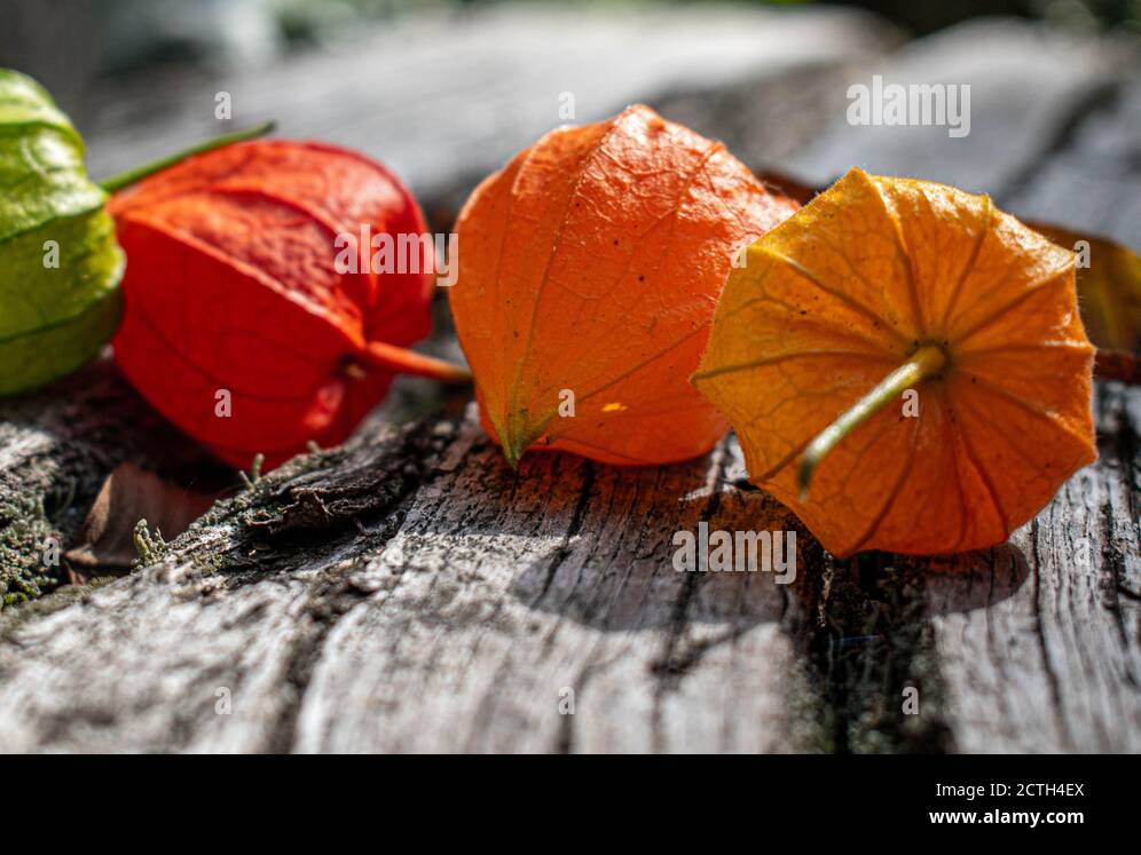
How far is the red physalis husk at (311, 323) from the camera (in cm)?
30.1
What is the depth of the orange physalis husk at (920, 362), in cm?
25.3
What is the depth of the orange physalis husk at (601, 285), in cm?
27.1
